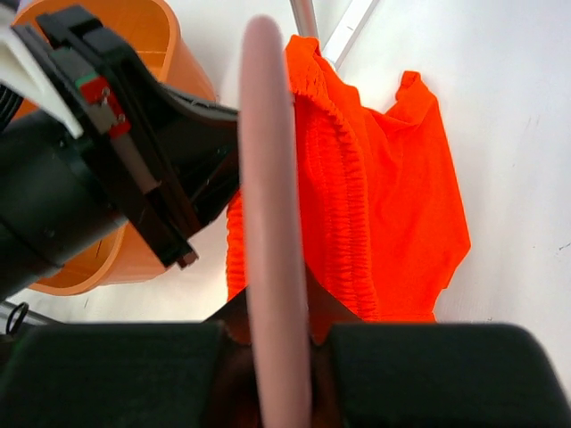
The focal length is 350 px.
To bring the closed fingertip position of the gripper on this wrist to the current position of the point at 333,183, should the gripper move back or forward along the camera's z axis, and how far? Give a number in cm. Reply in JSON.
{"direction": "forward", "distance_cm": 6.8}

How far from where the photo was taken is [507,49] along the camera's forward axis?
1.580 ft

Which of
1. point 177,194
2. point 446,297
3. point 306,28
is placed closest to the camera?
point 177,194

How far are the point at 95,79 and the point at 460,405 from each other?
0.410 ft

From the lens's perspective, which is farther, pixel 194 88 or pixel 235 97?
pixel 235 97

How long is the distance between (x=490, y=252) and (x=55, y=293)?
52.0cm

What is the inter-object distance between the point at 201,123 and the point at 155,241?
0.185 ft

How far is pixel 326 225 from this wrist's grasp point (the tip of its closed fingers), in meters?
0.08

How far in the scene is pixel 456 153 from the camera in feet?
1.55

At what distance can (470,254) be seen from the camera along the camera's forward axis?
0.45 meters

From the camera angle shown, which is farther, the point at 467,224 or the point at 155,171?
the point at 467,224

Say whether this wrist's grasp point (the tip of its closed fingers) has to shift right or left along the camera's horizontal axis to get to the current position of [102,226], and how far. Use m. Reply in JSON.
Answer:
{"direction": "left", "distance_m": 0.075}

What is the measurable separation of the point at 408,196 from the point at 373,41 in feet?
0.84

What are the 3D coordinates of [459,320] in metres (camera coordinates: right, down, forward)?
(0.214, 0.129, 0.435)

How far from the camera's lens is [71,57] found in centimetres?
11.6

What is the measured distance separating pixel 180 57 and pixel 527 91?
458mm

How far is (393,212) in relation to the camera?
0.45m

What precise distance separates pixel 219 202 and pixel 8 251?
0.10 m

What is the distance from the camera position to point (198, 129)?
159 mm

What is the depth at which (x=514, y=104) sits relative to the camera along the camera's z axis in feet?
1.53

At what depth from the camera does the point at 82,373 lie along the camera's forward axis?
31 mm

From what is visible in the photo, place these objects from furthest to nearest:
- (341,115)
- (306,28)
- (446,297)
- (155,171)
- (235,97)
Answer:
(235,97), (446,297), (306,28), (341,115), (155,171)

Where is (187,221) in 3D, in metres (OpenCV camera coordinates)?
(-0.050, 0.002, 0.173)

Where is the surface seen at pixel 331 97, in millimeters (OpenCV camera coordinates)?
(28, -78, 227)

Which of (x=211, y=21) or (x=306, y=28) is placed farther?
(x=211, y=21)

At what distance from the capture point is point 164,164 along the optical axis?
0.14m

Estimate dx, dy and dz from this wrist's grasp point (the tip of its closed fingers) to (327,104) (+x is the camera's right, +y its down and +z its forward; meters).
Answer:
(0.024, -0.085, 0.054)
